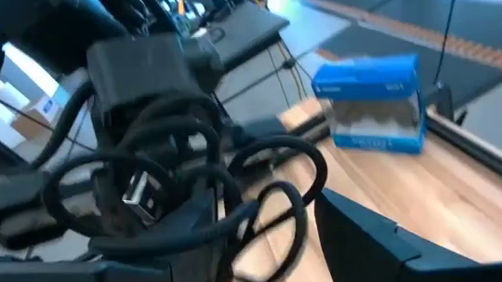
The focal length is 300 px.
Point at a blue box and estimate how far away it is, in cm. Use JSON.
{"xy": [365, 87], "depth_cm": 52.5}
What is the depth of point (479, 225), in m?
0.450
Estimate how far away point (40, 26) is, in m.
0.164
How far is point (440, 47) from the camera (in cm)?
215.5
